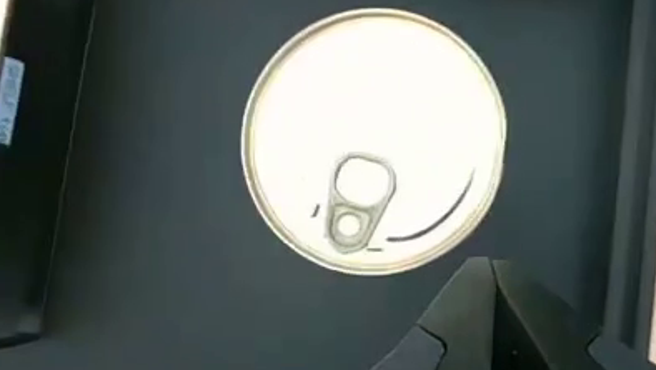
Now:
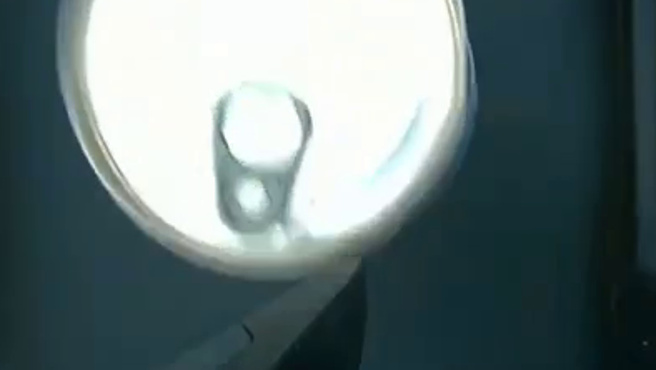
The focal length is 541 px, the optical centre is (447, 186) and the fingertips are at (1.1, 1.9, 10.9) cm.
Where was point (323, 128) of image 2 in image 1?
[403, 190]
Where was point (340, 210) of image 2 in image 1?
[406, 246]
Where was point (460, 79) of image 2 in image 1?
[496, 169]
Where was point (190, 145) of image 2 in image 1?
[314, 188]
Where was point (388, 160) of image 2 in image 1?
[442, 219]
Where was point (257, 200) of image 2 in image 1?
[353, 232]
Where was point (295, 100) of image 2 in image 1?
[388, 169]
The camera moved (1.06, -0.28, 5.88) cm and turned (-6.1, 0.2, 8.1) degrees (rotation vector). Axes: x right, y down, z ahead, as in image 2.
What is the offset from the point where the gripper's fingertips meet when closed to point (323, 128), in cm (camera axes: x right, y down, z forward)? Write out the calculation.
In image 1: (403, 190)
Lens distortion: small
With the camera's turn undone = (403, 190) rotated by (6.1, -0.2, -8.1) degrees = (398, 139)
Shift in x = 398 - 323 = 75 px
Pixels from centre = 398 - 447 = -49 px
Depth = (focal length * move right - pixels from centre * move ahead) / shift = (541 * 1.06 - (-49) * 5.88) / 75 = (573.46 - (-288.12)) / 75 = 861.58 / 75 = 11.5 cm
Right of the camera = (x - centre x) * depth / focal length = (323 - 447) * 11.5 / 541 = -2.6 cm
Down from the camera = (y - centre y) * depth / focal length = (128 - 186) * 11.5 / 541 = -1.2 cm
From the fingertips = (right, down, depth) - fingertips = (-2.6, -1.2, 11.5) - (1.1, 1.9, 10.9) = (-3.7, -3.1, 0.6) cm
Between the fingers? no
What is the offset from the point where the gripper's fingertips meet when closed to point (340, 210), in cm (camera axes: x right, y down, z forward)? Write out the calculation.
In image 1: (406, 246)
Lens distortion: small
With the camera's turn undone = (406, 246) rotated by (6.1, -0.2, -8.1) degrees = (409, 194)
Shift in x = 409 - 340 = 69 px
Pixels from centre = 409 - 447 = -38 px
Depth = (focal length * move right - pixels from centre * move ahead) / shift = (541 * 1.06 - (-38) * 5.88) / 69 = (573.46 - (-223.44)) / 69 = 796.9 / 69 = 11.5 cm
Right of the camera = (x - centre x) * depth / focal length = (340 - 447) * 11.5 / 541 = -2.3 cm
Down from the camera = (y - centre y) * depth / focal length = (210 - 186) * 11.5 / 541 = 0.5 cm
From the fingertips = (right, down, depth) - fingertips = (-2.3, 0.5, 11.5) - (1.1, 1.9, 10.9) = (-3.4, -1.4, 0.6) cm
Between the fingers? maybe
